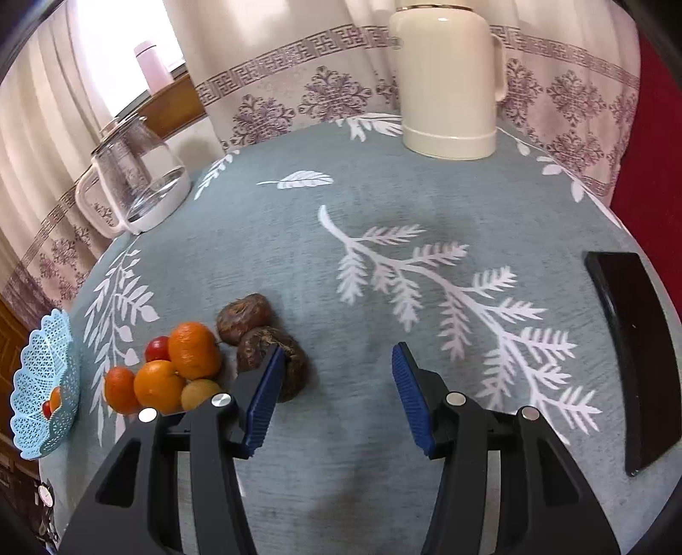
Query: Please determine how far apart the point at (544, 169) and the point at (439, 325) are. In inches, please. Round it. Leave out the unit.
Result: 9
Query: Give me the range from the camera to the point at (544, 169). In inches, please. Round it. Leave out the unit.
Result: 8
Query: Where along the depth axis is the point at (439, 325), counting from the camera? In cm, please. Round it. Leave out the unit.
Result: 14
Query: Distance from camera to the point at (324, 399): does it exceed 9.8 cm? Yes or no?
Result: yes
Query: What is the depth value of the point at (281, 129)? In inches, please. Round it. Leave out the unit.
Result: 19
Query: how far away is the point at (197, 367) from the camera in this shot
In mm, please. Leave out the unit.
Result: 141
